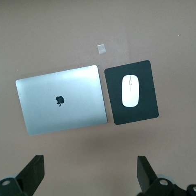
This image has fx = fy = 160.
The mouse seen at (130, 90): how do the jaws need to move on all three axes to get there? 4.5 in to the right, 2.3 in up, 15.9 in forward.
